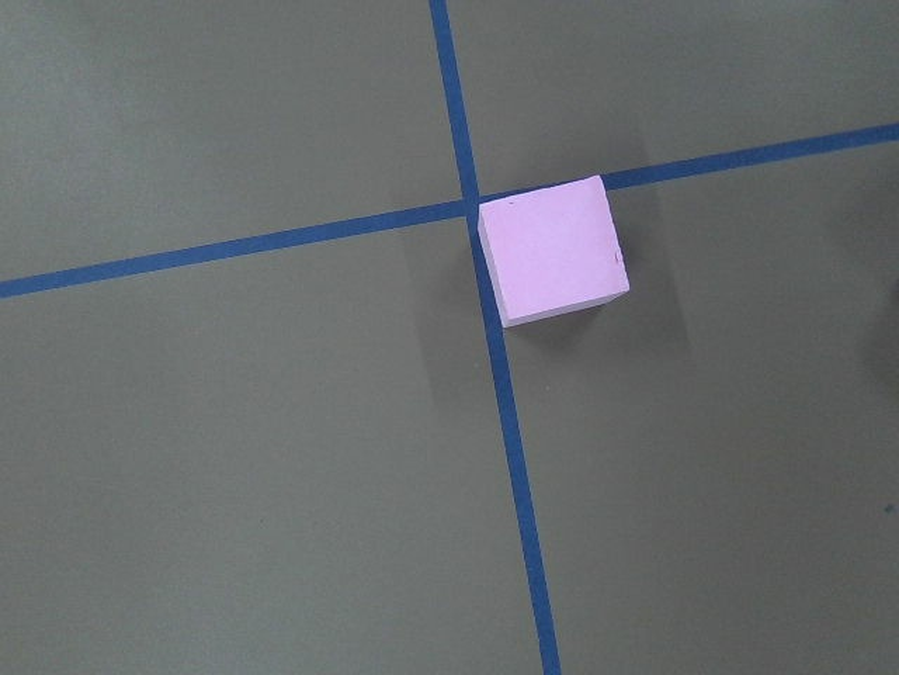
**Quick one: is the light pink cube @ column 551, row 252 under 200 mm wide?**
Yep.

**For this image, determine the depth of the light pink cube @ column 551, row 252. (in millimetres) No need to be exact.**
326 mm.

